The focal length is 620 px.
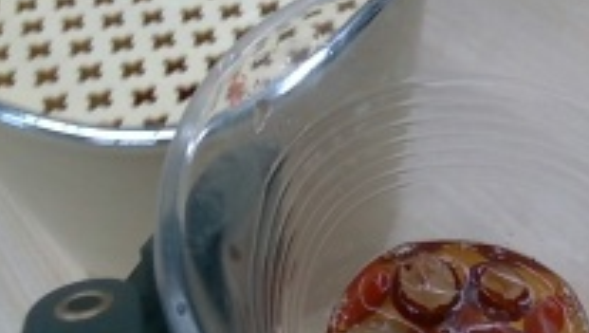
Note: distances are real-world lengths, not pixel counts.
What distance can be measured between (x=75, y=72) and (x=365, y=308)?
0.11m

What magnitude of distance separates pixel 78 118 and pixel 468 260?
106 mm

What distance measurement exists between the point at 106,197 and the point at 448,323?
0.09 m

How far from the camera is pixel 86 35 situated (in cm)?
18.3

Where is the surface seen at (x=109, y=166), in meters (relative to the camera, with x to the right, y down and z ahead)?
(-0.037, 0.000, 0.136)

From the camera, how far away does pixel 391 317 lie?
0.327 feet

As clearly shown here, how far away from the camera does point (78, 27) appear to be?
0.19m

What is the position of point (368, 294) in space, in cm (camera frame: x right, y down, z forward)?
(1.3, 2.1, 10.4)

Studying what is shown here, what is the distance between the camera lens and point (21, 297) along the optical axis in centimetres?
25.5

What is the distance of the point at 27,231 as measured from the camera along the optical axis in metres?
0.27

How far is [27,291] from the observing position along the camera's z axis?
25.7 cm

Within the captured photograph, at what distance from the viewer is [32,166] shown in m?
0.15

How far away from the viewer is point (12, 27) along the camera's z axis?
189mm

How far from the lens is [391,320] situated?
99 mm

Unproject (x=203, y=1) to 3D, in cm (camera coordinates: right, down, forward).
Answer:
(-2.6, -4.9, 18.8)
